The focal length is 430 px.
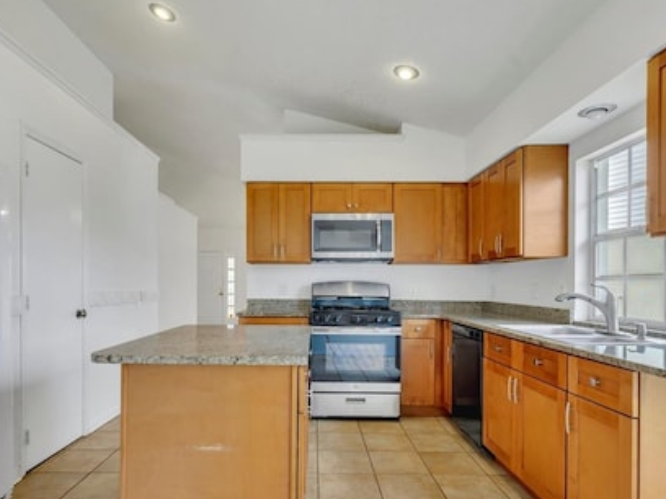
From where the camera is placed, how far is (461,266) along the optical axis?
4330mm

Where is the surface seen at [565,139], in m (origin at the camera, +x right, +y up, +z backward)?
(1.52, 0.71, -2.97)

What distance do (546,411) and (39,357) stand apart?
2912 millimetres

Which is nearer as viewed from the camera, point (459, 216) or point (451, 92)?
point (451, 92)

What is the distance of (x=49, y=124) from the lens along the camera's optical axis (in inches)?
110

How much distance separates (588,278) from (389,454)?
1.78 metres

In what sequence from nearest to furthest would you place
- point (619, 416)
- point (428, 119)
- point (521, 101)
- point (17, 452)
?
point (619, 416) < point (17, 452) < point (521, 101) < point (428, 119)

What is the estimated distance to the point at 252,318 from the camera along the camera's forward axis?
154 inches

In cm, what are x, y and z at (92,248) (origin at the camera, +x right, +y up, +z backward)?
(-184, 0, -324)

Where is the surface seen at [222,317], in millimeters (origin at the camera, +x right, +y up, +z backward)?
(-2386, -1487, -9125)

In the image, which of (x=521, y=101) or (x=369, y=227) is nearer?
(x=521, y=101)

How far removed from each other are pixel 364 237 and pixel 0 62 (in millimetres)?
2803

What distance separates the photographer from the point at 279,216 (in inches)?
159

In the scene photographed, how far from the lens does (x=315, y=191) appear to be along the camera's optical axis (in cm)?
407

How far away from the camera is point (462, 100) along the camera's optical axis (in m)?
3.45

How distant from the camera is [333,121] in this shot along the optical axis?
4415 millimetres

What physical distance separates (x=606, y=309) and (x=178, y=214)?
6.07 metres

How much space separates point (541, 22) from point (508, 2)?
0.76ft

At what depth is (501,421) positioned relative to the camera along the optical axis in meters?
2.57

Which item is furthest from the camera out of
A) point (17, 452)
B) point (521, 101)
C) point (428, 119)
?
point (428, 119)

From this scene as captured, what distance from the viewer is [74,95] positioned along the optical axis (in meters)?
3.08

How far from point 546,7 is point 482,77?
802 mm

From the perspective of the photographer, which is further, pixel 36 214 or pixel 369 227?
pixel 369 227
